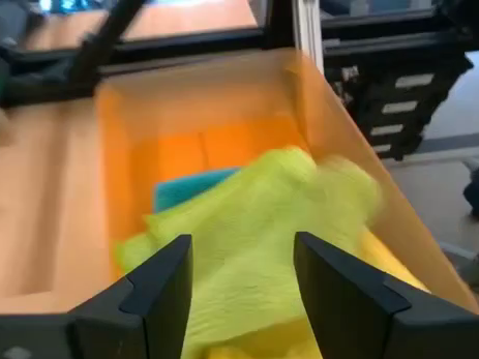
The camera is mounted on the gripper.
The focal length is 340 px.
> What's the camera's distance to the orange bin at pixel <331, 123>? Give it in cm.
26.9
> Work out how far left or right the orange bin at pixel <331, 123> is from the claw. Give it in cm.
right: 8.6
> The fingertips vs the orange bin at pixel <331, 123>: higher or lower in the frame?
lower
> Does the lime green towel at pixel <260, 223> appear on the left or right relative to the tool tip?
right
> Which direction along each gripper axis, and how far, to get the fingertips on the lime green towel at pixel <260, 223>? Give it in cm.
right: 2.1, then down: 3.8, then forward: 9.7
